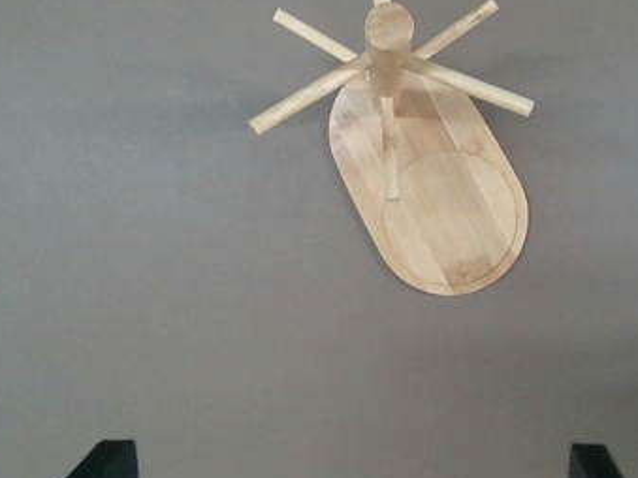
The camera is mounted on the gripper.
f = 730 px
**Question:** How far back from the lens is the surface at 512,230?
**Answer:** around 0.633 metres

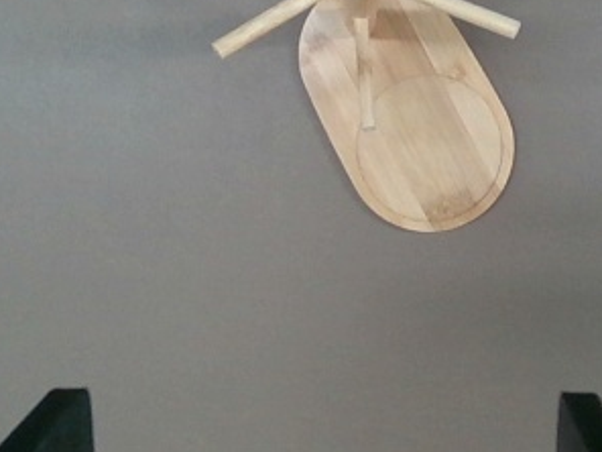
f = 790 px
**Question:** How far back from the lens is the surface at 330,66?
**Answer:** around 0.631 metres

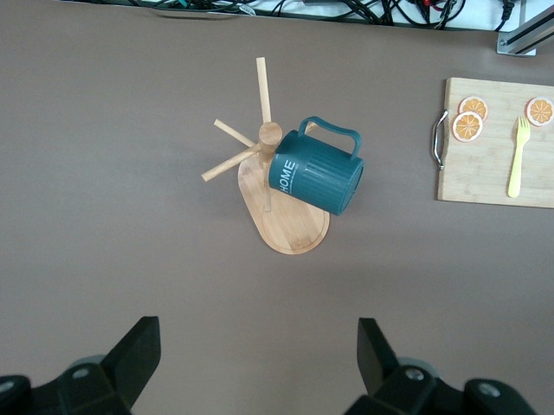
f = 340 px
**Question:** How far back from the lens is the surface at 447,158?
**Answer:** around 0.647 metres

